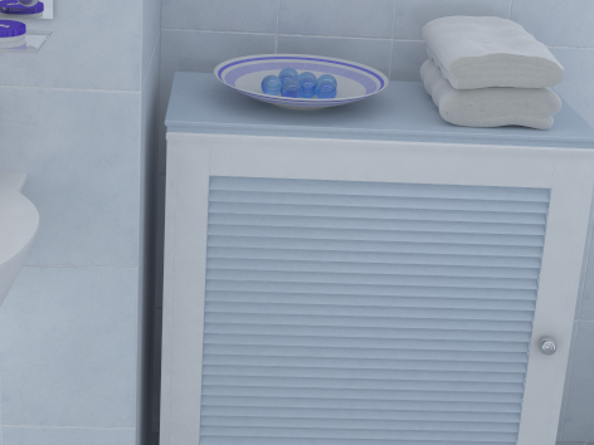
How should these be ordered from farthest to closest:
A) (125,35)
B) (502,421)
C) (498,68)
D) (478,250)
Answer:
(502,421), (478,250), (498,68), (125,35)

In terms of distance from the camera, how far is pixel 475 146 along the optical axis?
2.08m

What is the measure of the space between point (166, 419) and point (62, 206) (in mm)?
532

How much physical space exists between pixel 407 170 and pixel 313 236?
0.22 metres

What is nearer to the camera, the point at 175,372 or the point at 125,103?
the point at 125,103

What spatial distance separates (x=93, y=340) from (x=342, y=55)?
0.82 m

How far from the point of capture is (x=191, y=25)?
2.38 metres

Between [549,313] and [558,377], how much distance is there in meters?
0.15

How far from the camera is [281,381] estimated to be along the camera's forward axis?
7.40 feet

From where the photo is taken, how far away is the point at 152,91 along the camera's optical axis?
2.22 meters

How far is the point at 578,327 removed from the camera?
107 inches

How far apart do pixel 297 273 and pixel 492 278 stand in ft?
1.25

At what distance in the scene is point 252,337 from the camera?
2219mm

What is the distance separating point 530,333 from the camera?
224 centimetres

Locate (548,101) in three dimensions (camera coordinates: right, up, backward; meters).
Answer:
(0.47, 0.23, -2.08)

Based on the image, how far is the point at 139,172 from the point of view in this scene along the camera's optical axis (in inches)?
77.5

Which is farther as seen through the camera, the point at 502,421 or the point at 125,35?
the point at 502,421

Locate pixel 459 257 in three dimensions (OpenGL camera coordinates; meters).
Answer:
(0.32, -0.07, -2.18)

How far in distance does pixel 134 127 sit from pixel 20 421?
2.05 feet

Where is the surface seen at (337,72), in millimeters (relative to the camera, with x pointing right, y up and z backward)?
(85, 312, -2297)

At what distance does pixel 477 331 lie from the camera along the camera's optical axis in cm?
224

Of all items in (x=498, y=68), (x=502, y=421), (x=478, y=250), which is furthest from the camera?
(x=502, y=421)

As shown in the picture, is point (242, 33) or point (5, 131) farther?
point (242, 33)
